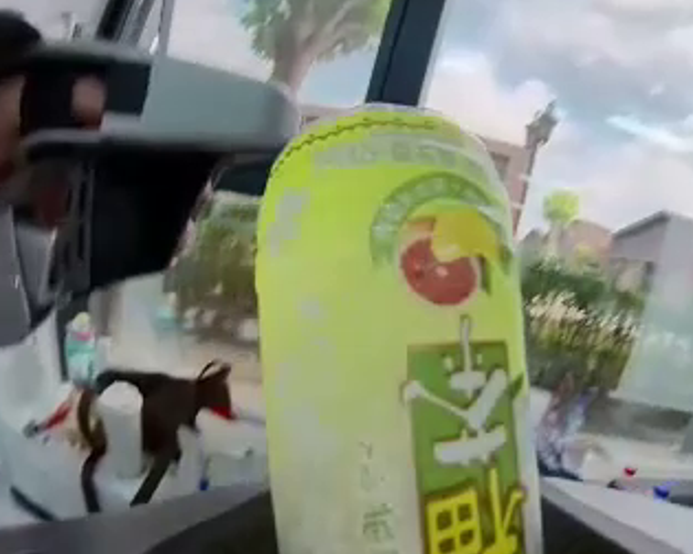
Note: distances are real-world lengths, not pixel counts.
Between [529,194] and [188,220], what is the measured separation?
63.2 cm

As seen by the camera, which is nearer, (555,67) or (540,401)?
(555,67)

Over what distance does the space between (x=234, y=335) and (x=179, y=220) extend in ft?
2.56

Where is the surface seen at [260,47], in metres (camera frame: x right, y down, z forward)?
(-0.229, -0.567, 0.760)

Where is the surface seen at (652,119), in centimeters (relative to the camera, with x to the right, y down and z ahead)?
(61.4, -36.0, 48.7)

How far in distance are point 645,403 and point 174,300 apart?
1.28 m

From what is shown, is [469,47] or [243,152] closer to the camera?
[243,152]

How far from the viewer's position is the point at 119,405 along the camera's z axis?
637 millimetres

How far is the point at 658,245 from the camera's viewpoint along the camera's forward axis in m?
0.51

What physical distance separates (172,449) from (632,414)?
1108 millimetres

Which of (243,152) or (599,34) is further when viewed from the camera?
(599,34)

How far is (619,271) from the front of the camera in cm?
55.2

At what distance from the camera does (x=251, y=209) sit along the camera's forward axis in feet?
2.65

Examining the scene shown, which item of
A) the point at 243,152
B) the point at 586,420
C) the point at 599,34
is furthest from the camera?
the point at 586,420

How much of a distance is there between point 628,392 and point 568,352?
0.643ft

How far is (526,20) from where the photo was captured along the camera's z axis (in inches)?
21.26

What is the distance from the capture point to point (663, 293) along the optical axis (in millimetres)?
518

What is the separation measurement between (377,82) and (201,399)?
794mm

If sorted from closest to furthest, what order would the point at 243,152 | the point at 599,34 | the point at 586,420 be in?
the point at 243,152
the point at 599,34
the point at 586,420

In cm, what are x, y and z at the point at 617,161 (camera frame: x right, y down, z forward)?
(53.7, -25.8, 52.8)

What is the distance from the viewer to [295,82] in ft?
2.44

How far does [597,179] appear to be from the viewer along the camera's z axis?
547 mm

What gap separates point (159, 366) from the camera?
94.8 cm
